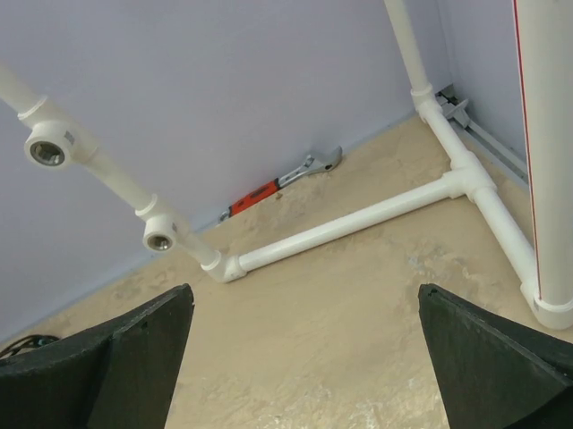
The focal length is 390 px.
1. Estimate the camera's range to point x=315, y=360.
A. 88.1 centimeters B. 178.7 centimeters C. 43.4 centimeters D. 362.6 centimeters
C
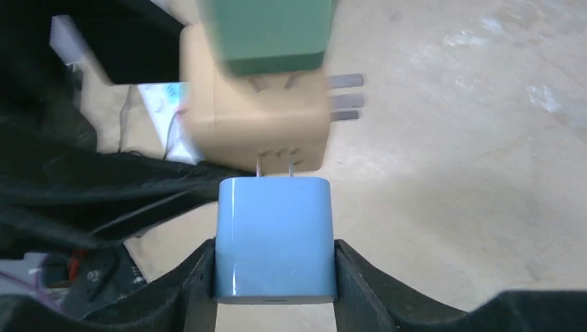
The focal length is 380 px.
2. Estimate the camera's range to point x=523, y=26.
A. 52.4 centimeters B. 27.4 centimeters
B
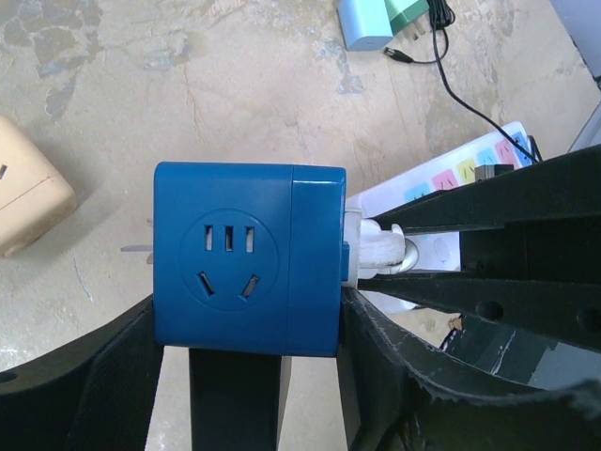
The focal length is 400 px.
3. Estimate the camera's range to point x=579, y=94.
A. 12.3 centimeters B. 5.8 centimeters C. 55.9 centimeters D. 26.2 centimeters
C
